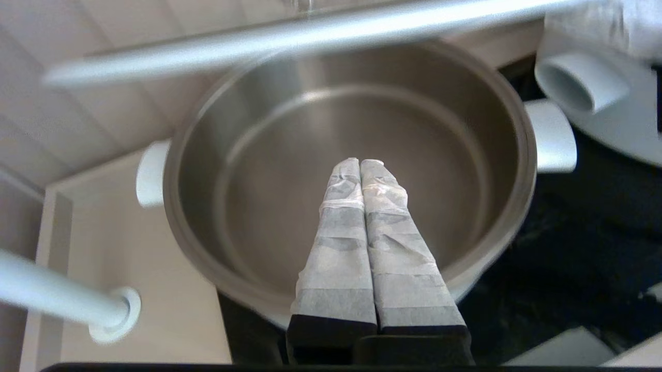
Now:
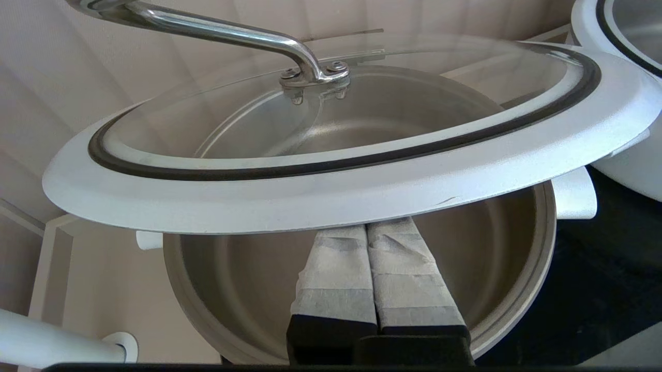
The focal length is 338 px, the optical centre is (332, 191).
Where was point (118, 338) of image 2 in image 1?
[123, 292]
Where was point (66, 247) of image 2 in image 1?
[67, 211]
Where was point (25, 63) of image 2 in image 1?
[18, 21]
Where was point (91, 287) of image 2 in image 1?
[93, 247]
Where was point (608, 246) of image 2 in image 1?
[591, 202]
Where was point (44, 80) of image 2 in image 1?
[38, 40]
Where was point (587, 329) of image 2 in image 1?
[566, 277]
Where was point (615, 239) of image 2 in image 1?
[597, 196]
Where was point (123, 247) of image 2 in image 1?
[123, 210]
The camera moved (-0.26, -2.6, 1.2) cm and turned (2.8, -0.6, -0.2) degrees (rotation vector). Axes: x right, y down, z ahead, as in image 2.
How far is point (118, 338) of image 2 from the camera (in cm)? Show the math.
Same point in image 1: (123, 292)
Lens distortion: small
Without the rotation = (123, 292) rotated by (-2.8, 0.6, 0.2) degrees = (124, 309)
Parallax in y = 309 − 338 = -29 px
Pixels from centre = 309 − 191 = 118 px
Depth = (focal length × move down − pixels from centre × move ahead) / parallax = (338 × (-2.6) − 118 × 1.2) / (-29) = (-878.8 − 141.6) / (-29) = -1020.4 / (-29) = 35.2 cm
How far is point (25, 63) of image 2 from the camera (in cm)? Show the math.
Same point in image 1: (18, 21)
Lens distortion: small
Without the rotation = (18, 21) rotated by (-2.8, 0.6, 0.2) degrees = (32, 42)
Parallax in y = 42 − 63 = -21 px
Pixels from centre = 42 − 191 = -149 px
Depth = (focal length × move down − pixels from centre × move ahead) / parallax = (338 × (-2.6) − (-149) × 1.2) / (-21) = (-878.8 − (-178.8)) / (-21) = -700 / (-21) = 33.3 cm
